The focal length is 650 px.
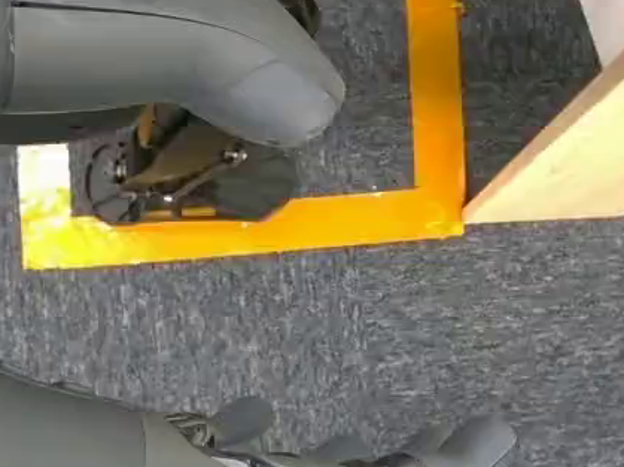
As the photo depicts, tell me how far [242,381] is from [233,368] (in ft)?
0.062

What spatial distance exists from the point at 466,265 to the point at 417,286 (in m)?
0.064

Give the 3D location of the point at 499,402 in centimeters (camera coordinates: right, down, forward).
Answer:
(22.1, 19.9, 73.6)

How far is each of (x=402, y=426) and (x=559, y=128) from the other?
1.420 feet

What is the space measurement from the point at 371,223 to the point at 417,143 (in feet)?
0.371

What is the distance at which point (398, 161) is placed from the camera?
0.780 m

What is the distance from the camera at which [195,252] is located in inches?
30.59

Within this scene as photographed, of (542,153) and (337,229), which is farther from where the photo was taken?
(337,229)

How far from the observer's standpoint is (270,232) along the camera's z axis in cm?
77.6

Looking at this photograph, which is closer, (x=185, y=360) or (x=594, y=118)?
(x=594, y=118)

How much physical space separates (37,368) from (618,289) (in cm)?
70.0

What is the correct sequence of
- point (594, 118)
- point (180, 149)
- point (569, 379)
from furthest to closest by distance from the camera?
point (569, 379) → point (180, 149) → point (594, 118)

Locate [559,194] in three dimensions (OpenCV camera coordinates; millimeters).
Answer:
(238, -38, 611)

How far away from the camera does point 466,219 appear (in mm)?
752

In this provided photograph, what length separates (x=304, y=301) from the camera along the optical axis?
2.496ft

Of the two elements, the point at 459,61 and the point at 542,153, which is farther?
the point at 459,61

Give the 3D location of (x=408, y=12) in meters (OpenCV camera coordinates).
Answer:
(0.120, -0.271, 0.802)

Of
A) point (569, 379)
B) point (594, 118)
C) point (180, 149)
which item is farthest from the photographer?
point (569, 379)

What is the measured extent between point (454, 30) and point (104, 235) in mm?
493

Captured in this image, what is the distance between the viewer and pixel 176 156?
0.546 metres

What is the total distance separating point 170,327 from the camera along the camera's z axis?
767 millimetres

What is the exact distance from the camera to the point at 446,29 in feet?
2.617

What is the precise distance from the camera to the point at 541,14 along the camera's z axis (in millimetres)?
795
